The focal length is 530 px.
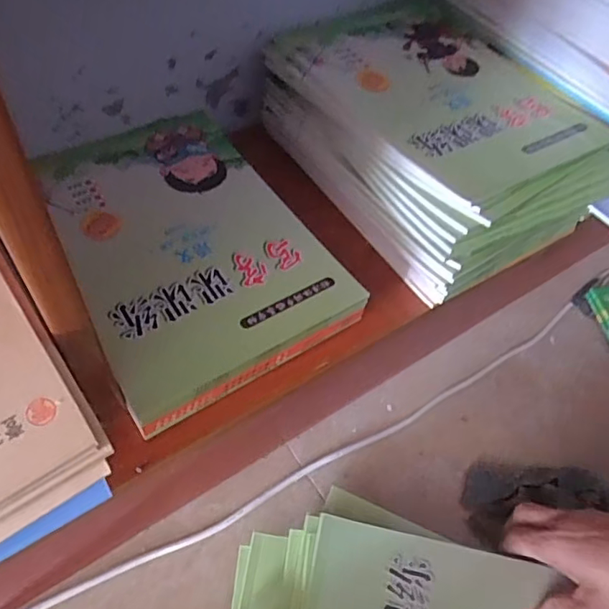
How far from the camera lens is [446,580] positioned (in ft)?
1.231

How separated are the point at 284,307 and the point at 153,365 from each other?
99 mm

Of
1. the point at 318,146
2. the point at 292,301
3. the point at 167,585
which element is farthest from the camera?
the point at 318,146

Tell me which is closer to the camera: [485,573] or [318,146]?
[485,573]

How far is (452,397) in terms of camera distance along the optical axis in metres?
0.544

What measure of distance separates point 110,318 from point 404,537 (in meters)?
0.265

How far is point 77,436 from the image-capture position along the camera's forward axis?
237 millimetres

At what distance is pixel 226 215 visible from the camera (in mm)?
434

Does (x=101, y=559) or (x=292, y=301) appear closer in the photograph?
(x=292, y=301)

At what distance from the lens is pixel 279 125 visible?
52.0 cm

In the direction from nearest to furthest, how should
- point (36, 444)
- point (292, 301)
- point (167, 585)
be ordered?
point (36, 444) < point (292, 301) < point (167, 585)

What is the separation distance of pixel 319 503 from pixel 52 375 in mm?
304

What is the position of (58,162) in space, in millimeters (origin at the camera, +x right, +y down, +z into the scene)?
(-206, -119, 441)

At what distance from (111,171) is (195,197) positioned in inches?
3.01

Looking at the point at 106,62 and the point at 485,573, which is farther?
the point at 106,62

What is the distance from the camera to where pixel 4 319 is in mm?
252

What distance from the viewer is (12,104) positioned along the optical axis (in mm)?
415

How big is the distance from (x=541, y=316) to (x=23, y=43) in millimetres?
596

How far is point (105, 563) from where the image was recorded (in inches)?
16.74

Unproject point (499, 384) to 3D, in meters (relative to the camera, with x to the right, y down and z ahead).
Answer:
(0.211, 0.086, 0.568)

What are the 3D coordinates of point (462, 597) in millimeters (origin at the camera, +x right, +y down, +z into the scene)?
(111, 207, 371)

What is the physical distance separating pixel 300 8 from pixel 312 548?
0.685 m

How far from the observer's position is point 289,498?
0.471 metres
